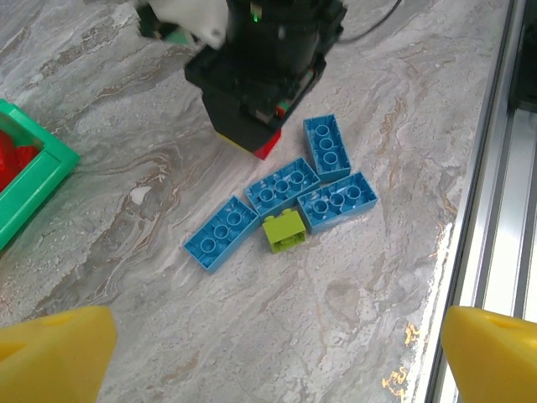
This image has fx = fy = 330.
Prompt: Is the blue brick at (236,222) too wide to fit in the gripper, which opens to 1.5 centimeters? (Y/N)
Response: Y.

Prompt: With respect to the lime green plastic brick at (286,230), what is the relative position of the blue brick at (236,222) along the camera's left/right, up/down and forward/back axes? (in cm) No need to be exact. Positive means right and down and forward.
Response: (-4, -1, 2)

